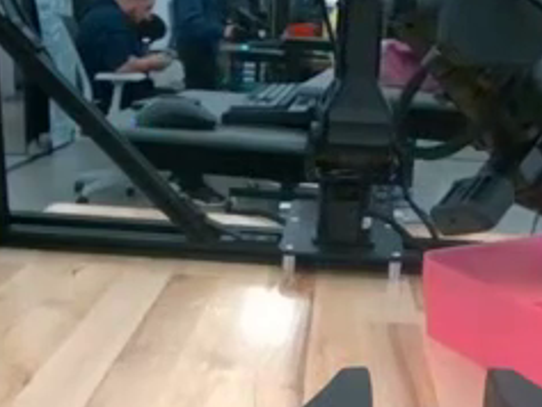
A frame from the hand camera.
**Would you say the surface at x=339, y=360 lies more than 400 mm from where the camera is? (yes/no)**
Yes

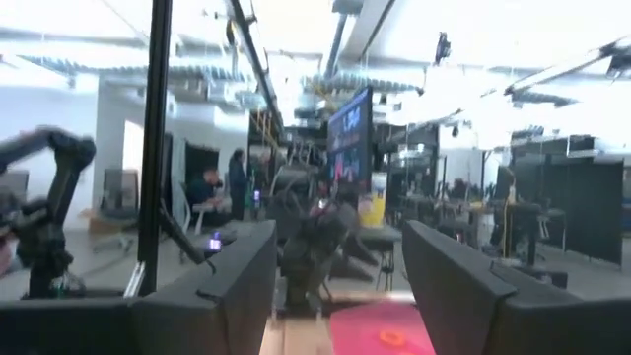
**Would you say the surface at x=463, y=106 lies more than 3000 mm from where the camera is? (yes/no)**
Yes

